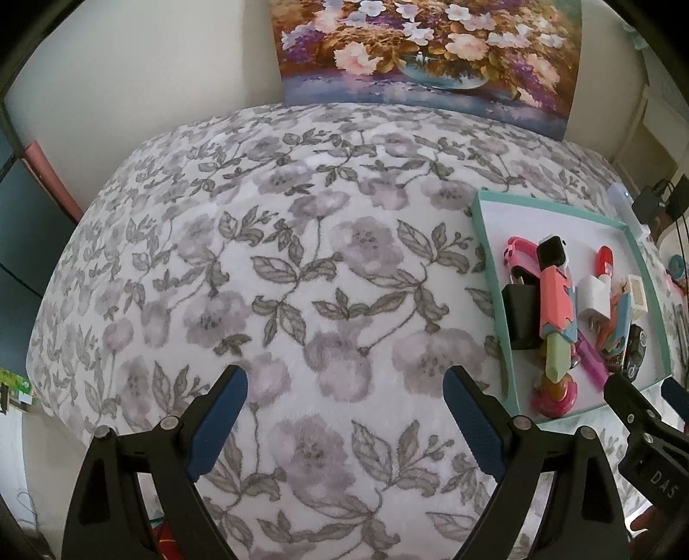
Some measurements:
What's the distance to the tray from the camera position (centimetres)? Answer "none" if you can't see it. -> about 21 centimeters
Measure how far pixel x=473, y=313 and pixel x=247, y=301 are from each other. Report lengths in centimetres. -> about 21 centimeters
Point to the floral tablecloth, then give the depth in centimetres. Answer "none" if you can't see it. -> x=259, y=259, 26 centimeters
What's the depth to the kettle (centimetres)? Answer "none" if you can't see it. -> none
